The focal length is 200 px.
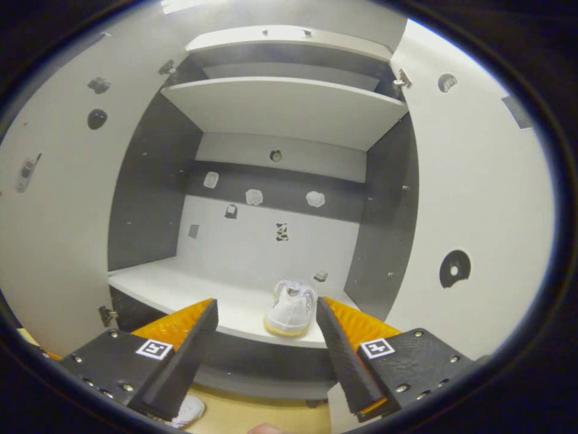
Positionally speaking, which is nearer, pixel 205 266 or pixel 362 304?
pixel 362 304

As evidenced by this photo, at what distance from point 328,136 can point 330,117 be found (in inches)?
3.73

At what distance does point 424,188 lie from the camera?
0.202 m

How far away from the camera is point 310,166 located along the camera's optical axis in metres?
0.503

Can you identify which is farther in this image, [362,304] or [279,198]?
[279,198]

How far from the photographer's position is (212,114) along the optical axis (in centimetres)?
39.5

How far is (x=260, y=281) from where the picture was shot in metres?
0.464

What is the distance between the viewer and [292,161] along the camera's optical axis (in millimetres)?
503

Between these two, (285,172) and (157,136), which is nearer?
(157,136)

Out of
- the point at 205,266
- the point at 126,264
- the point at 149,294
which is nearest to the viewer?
the point at 149,294

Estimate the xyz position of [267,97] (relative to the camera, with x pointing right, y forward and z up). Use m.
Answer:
(-0.036, 0.324, 0.276)

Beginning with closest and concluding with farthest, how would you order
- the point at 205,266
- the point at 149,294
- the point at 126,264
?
the point at 149,294 < the point at 126,264 < the point at 205,266

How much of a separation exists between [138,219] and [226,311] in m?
0.280

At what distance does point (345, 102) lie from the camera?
303 mm

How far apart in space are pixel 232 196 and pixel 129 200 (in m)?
0.272

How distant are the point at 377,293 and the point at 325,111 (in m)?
0.411

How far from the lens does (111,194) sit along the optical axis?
21.9 cm

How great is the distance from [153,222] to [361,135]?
55.8 centimetres

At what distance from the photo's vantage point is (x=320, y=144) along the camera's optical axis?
0.506 m

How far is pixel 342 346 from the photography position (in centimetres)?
7.9

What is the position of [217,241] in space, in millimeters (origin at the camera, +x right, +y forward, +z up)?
(-195, 495, -76)

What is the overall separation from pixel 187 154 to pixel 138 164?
0.632 feet

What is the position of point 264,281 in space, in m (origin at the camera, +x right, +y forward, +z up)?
(-0.060, 0.471, -0.190)
